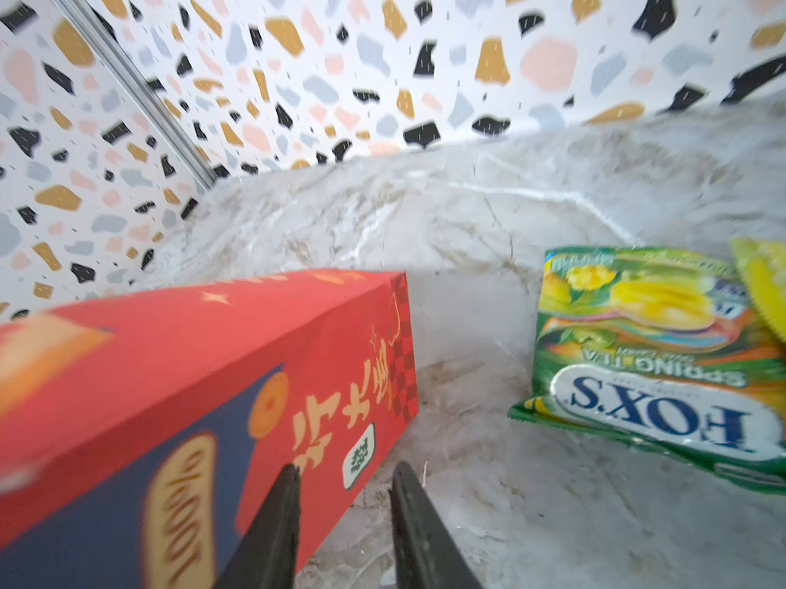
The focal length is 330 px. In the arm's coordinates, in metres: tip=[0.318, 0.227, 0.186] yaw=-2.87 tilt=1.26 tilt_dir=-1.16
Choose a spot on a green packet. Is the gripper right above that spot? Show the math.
Green packet: at (662, 369)
Going straight down, the gripper lands at: (453, 565)
Error right in the picture ≈ 0.146 m
Error up in the picture ≈ 0.078 m
Picture right, in the arm's axes = (cos(yaw), sin(yaw)) = (cos(-2.87), sin(-2.87)) = (-0.963, -0.268)
Picture up, in the arm's axes = (-sin(yaw), cos(yaw)) = (0.268, -0.963)
Move = error right × picture right + error up × picture up = 0.146 × (-0.963, -0.268) + 0.078 × (0.268, -0.963) = (-0.120, -0.114) m
Target = tip + move = (0.318, 0.227) + (-0.120, -0.114) = (0.198, 0.113) m
Distance to move = √((-0.120)² + (-0.114)²) = 0.166 m
Lined up (within 0.02 m)? 0.166 ≥ 0.02, so no
